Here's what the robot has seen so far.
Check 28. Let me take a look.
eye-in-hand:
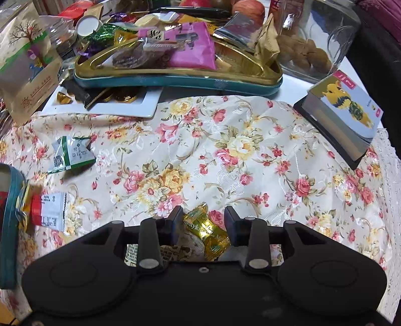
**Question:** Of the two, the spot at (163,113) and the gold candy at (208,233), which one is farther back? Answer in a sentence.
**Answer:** Of the pair the spot at (163,113) and the gold candy at (208,233), the one farther out is the spot at (163,113).

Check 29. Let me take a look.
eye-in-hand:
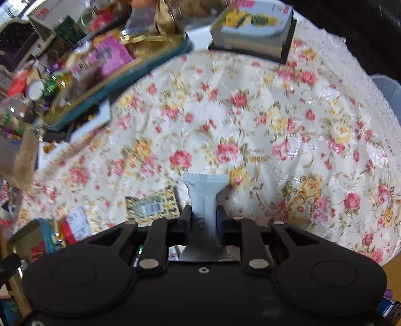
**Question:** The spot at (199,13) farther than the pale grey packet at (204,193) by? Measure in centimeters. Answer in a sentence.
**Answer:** The depth gap between the pale grey packet at (204,193) and the farther spot at (199,13) is 13.2 cm.

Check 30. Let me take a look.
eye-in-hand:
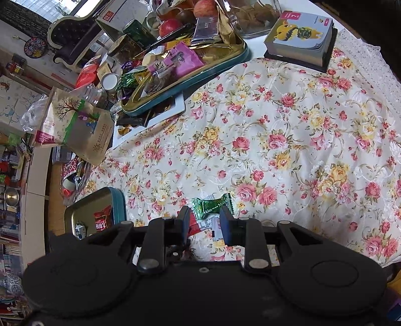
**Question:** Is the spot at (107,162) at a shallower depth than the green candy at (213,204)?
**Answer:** No

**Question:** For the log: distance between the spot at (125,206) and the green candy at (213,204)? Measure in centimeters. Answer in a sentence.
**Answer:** The estimated distance from the green candy at (213,204) to the spot at (125,206) is 22.3 cm.

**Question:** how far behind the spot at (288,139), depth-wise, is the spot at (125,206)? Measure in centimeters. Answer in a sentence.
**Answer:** Along the optical axis, the spot at (125,206) is offset behind the spot at (288,139) by 12.7 cm.

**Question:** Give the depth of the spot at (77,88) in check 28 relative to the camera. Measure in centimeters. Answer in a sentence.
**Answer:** The z-distance from the camera to the spot at (77,88) in check 28 is 21.6 cm.

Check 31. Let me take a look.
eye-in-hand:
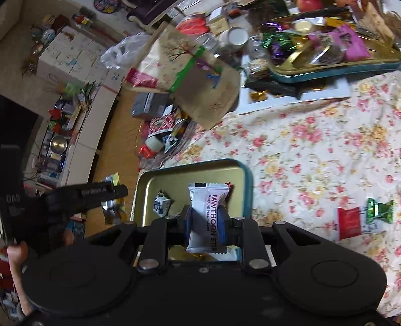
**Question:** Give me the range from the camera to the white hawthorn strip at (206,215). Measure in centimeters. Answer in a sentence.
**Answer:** From the lens, the white hawthorn strip at (206,215) is about 12.6 cm away.

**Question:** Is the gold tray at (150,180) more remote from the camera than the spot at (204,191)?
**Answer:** Yes

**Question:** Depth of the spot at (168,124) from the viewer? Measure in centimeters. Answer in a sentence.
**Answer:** The spot at (168,124) is at a depth of 44.8 cm.

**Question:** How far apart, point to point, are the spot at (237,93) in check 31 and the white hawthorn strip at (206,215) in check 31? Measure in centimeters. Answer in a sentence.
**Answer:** Between the spot at (237,93) in check 31 and the white hawthorn strip at (206,215) in check 31, the distance is 32.9 cm.

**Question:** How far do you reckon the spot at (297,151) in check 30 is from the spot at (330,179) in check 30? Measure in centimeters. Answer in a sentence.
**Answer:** The segment joining the spot at (297,151) in check 30 and the spot at (330,179) in check 30 has a length of 6.1 cm.

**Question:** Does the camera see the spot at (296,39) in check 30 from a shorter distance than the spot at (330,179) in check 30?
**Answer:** No

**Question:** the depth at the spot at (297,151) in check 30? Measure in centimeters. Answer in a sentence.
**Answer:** The camera is separated from the spot at (297,151) in check 30 by 23.3 cm.

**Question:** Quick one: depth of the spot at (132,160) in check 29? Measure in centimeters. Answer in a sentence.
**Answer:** Relative to the camera, the spot at (132,160) in check 29 sits at a depth of 23.9 cm.

